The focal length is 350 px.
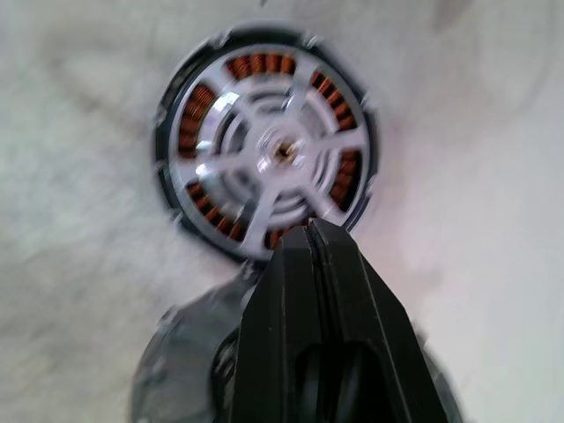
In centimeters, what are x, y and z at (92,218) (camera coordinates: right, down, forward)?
(-7.6, 0.3, 14.2)

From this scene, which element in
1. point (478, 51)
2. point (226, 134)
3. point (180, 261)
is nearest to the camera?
point (226, 134)

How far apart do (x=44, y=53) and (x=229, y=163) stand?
79 mm

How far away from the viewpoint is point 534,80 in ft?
0.682

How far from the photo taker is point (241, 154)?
12.8cm

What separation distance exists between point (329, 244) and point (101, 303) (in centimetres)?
11.9

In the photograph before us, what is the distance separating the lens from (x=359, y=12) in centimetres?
16.1

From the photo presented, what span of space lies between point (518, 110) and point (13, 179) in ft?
0.856

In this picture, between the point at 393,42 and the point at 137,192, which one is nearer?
the point at 137,192

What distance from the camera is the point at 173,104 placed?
0.127m

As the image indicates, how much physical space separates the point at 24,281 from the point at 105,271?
29 mm

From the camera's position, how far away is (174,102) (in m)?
0.127

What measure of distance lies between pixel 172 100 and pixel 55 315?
0.102 metres

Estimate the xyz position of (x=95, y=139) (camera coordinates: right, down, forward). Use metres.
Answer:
(-0.072, -0.028, 0.137)

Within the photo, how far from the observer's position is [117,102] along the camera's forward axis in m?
0.137

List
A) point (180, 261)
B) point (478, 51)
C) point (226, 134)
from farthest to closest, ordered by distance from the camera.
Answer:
point (478, 51)
point (180, 261)
point (226, 134)

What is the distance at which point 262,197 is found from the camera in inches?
5.09

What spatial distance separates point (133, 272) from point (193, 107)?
7.7cm

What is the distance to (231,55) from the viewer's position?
0.417ft

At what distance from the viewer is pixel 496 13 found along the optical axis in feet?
0.631

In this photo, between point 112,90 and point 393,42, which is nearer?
point 112,90

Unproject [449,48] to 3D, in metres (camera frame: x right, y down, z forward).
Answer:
(0.091, -0.086, 0.183)

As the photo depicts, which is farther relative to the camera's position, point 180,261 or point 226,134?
point 180,261
